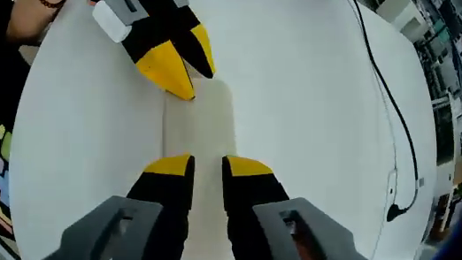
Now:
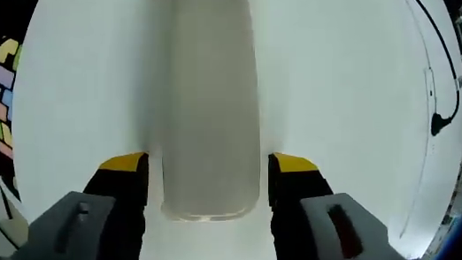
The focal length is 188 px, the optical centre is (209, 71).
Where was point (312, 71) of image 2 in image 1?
hidden
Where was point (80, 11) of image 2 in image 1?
[80, 147]
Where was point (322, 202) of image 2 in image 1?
on the gripper
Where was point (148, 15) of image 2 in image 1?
hidden
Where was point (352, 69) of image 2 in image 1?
[328, 203]
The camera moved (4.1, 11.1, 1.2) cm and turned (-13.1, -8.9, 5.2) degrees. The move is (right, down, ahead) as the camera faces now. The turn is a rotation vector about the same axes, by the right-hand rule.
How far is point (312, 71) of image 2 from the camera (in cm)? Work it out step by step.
Match in image 1: hidden, so can't triangulate
Estimated depth ≈ 14.2 cm
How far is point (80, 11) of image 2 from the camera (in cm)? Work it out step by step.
Match in image 1: (80, 147)
Lens distortion: too large to triangulate
Estimated depth ≈ 15.6 cm
